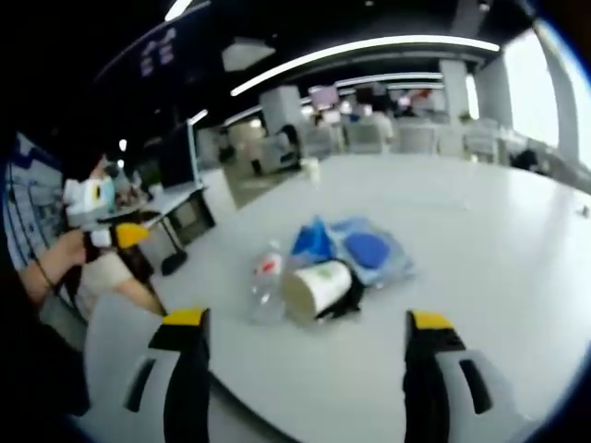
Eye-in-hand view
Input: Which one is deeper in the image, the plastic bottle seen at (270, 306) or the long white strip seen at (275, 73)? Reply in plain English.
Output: Seen from the camera, of the long white strip seen at (275, 73) and the plastic bottle seen at (270, 306) the further one is the long white strip.
